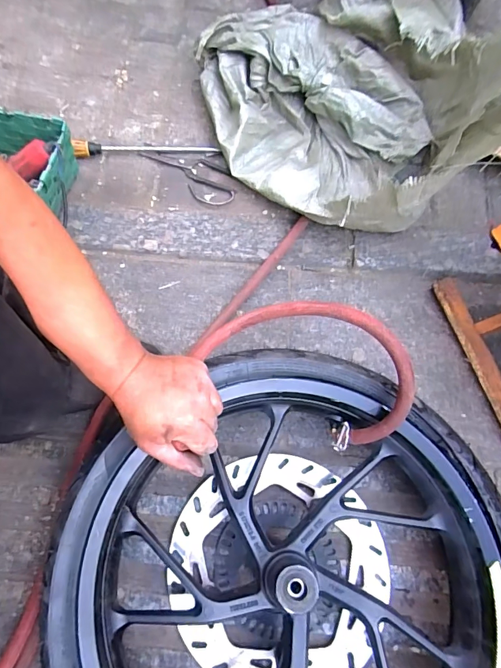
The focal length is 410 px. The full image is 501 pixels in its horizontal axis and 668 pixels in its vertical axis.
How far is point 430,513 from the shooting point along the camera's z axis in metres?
0.52

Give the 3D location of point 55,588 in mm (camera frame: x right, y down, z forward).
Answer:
(-203, 263, 396)

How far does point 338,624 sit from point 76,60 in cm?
108.4

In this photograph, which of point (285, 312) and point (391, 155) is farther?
point (391, 155)

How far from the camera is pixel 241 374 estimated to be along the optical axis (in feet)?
1.66

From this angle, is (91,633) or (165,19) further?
(165,19)

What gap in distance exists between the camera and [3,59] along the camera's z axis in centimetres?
81.0

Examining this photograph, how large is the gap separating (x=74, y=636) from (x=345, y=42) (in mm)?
953

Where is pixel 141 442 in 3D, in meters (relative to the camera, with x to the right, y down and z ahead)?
(-0.115, 0.114, 0.414)

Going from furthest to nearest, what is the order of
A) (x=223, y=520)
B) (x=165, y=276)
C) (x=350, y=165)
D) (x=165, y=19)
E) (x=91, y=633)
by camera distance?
(x=165, y=19) → (x=350, y=165) → (x=165, y=276) → (x=223, y=520) → (x=91, y=633)

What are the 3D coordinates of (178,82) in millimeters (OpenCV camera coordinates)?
(-152, -512, 838)

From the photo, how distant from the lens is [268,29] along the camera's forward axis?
2.442 ft

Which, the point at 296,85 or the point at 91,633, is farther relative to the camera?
the point at 296,85

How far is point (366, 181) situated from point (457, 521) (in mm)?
548

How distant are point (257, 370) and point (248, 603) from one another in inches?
10.35

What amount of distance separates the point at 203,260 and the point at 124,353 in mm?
338

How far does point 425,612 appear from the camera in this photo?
0.55 meters

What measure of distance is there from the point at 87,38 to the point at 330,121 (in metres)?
0.55

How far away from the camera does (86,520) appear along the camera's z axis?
1.406ft

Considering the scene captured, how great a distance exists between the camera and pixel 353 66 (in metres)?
0.75

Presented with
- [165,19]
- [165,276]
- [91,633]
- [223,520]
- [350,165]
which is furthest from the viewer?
[165,19]

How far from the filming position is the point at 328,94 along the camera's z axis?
2.359 ft

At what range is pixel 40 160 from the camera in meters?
0.61
